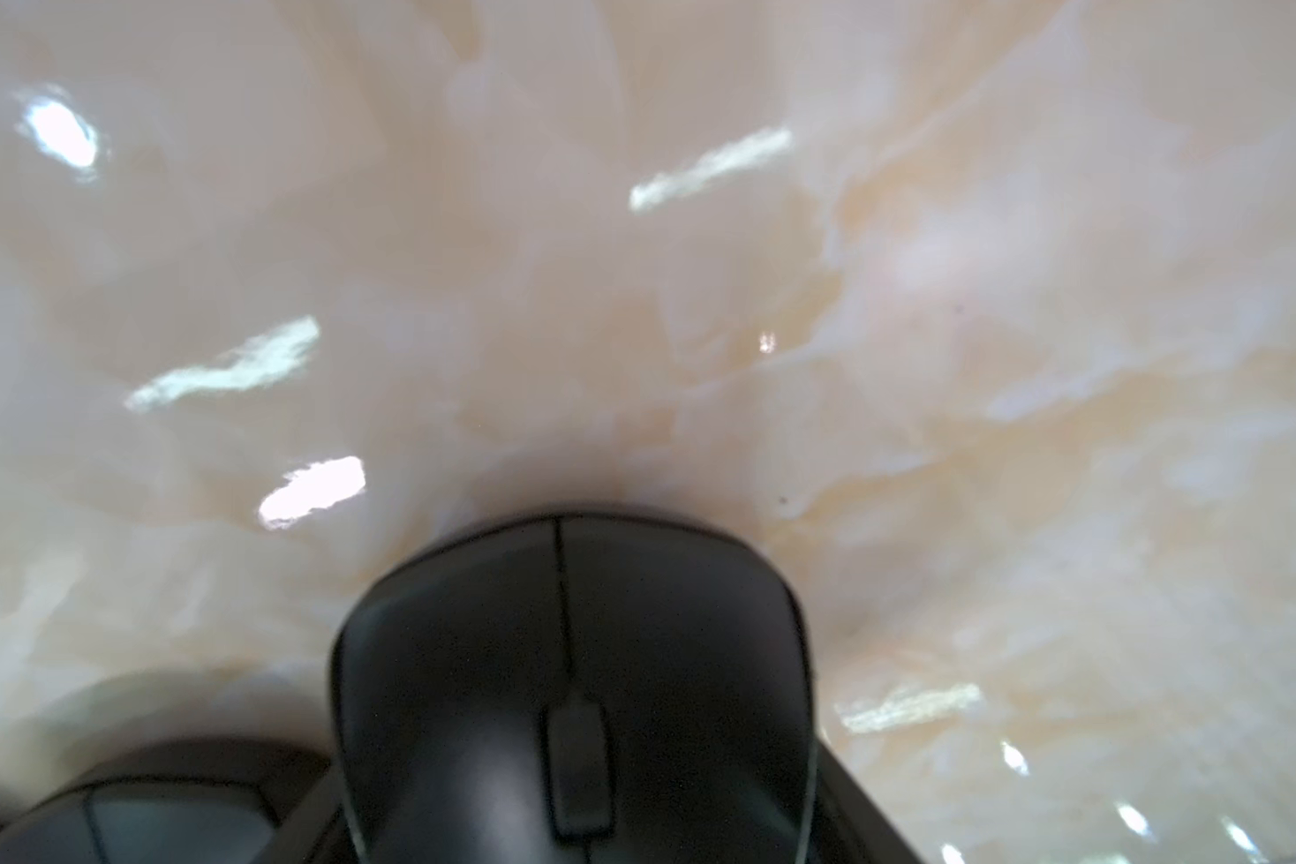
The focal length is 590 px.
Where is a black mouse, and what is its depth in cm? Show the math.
Pixel: (573, 674)
Edges: (336, 743), (817, 743)
Size in the image = 817 - 336 = 481 px
Actual size ≈ 5.9 cm
Depth = focal length · actual size / size in the image = 590 · 5.9 / 481 = 7.2 cm
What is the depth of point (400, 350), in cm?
6.4
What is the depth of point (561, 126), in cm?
5.3
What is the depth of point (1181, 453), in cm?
7.9
